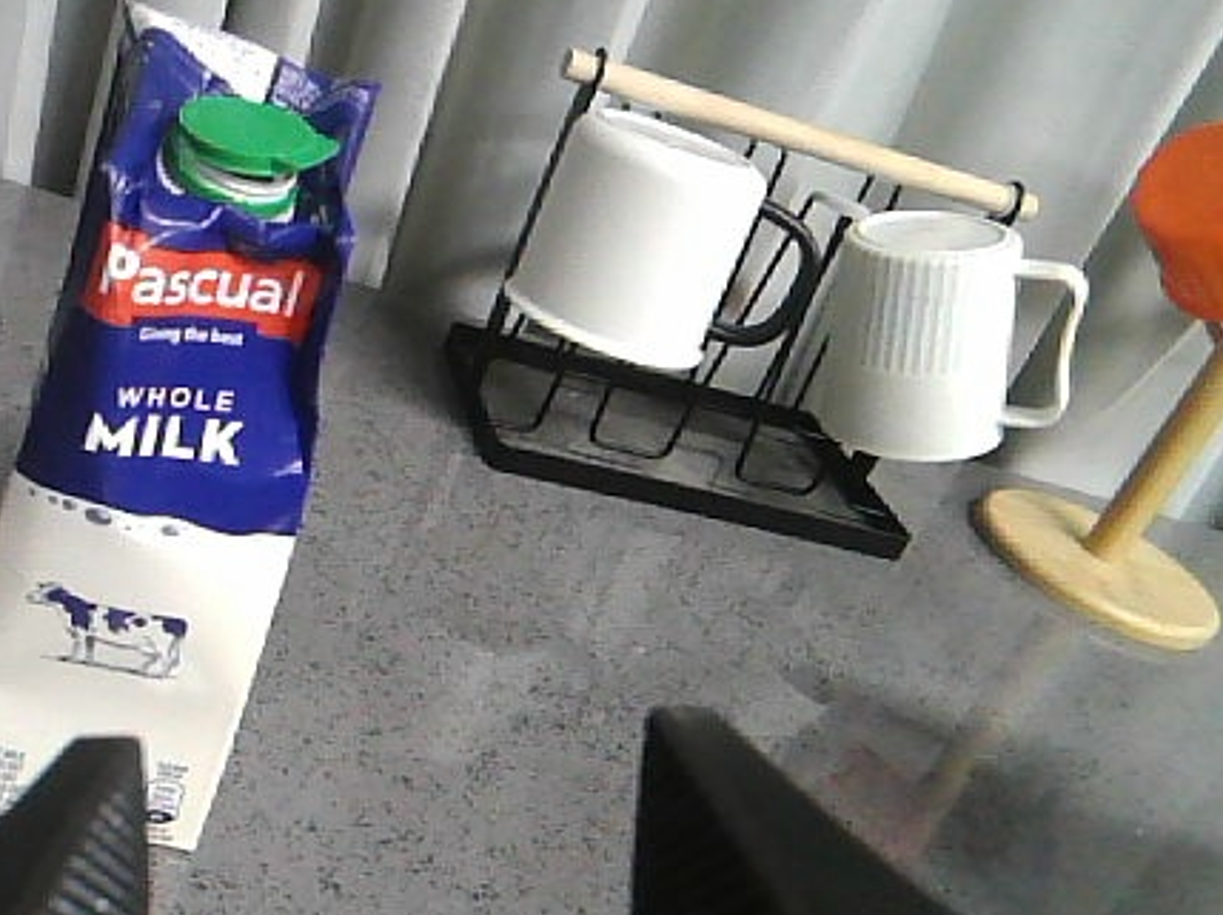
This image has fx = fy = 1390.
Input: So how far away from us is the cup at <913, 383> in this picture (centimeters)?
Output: Approximately 64.2 cm.
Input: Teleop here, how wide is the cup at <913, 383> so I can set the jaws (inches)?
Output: I'd estimate 4.3 in.
